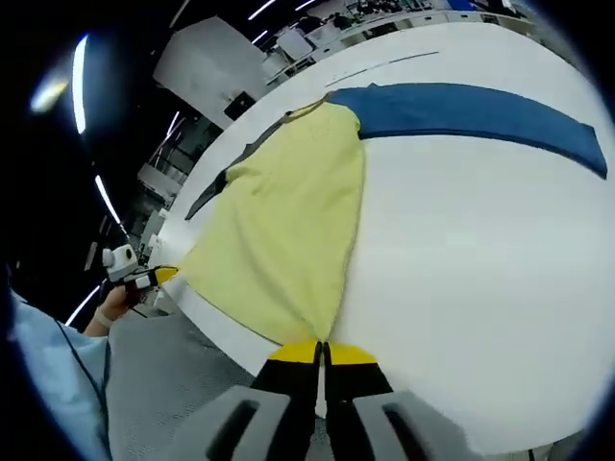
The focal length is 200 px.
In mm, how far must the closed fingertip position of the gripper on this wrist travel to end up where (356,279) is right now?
36

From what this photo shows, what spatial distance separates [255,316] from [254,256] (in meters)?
0.060

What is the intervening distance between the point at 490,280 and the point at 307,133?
291 mm

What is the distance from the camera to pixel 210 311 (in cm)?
25.1

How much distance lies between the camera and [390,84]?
0.231 metres

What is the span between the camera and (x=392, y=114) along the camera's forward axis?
0.608 feet

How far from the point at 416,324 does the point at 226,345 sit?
8.15 inches

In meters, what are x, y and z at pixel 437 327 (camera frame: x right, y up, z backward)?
(0.066, -0.045, -0.092)

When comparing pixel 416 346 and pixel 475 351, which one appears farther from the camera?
pixel 416 346

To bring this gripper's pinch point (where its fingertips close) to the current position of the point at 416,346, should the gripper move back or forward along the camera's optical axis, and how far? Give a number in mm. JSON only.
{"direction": "back", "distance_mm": 32}

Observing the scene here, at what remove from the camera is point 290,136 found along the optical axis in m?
0.304

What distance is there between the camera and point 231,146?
660mm

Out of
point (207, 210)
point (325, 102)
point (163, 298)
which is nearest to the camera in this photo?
point (325, 102)

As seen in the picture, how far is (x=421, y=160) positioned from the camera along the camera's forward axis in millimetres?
136

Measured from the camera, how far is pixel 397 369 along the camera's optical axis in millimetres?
96

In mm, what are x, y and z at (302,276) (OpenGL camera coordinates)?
(-13, -23, -154)

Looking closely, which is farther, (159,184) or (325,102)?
(159,184)

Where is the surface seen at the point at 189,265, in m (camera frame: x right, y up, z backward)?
(-0.270, -0.040, -0.363)

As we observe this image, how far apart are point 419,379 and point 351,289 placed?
76 mm

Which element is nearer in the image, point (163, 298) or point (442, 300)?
point (442, 300)

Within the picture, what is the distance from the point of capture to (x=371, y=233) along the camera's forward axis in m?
0.142

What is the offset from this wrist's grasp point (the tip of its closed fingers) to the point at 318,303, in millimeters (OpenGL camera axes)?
(-11, 17, -7)

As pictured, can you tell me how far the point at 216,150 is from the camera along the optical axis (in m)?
0.889

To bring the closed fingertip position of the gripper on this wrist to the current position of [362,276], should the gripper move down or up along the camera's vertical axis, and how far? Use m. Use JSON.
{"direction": "up", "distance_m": 0.035}

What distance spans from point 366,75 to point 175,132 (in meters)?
5.579

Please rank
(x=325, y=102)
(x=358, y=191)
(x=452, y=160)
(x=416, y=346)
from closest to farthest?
(x=416, y=346)
(x=452, y=160)
(x=358, y=191)
(x=325, y=102)

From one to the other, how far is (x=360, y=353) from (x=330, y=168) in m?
0.169
